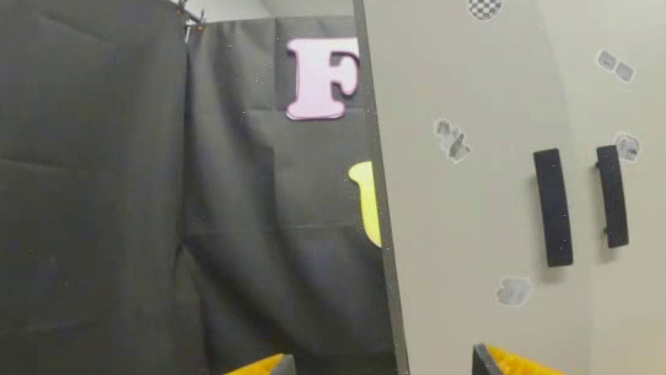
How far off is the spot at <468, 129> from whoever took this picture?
The spot at <468, 129> is at a depth of 0.530 m.
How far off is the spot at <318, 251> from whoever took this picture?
The spot at <318, 251> is at a depth of 1.088 m.
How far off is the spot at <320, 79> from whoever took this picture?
The spot at <320, 79> is at a depth of 1.258 m.
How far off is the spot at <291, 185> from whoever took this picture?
The spot at <291, 185> is at a depth of 1.147 m.
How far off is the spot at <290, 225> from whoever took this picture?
The spot at <290, 225> is at a depth of 1.113 m.
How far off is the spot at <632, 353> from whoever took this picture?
The spot at <632, 353> is at a depth of 0.412 m.
